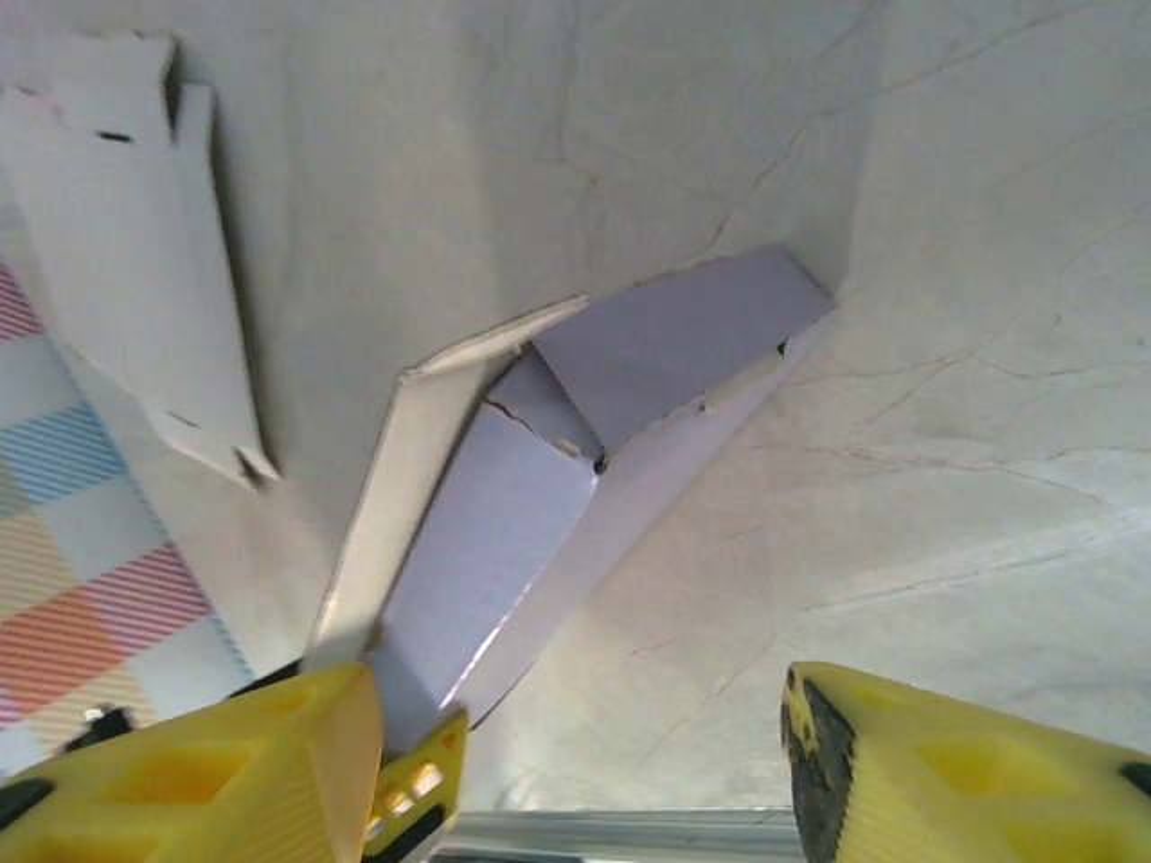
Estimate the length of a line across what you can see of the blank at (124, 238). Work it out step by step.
Physical size ~ 27.8 cm
Edges: (89, 39), (159, 434)
Size in pixels = sqrt((159 - 89)**2 + (434 - 39)**2) = 401 px
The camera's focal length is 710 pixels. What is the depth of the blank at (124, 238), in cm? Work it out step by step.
Depth = focal length * physical size / size in pixels = 710 * 27.8 / 401 = 49.2 cm
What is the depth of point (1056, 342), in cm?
19.7
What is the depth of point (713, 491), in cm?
28.6
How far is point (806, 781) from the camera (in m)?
0.086
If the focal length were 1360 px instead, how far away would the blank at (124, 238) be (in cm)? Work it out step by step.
Depth = focal length * physical size / size in pixels = 1360 * 27.8 / 401 = 94.3 cm
